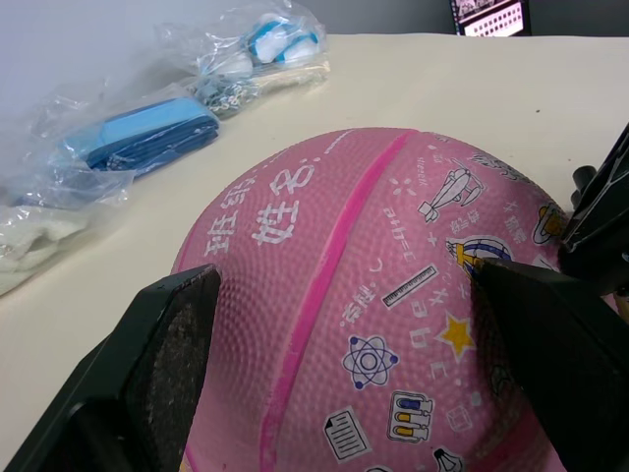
which one is more distant point (177, 44) or point (348, 187)

Point (177, 44).

Checking: how far is point (238, 221) from my camera right now?

10.8cm.

Length of the straight line joining point (177, 44) and point (500, 173)?

67.9cm.

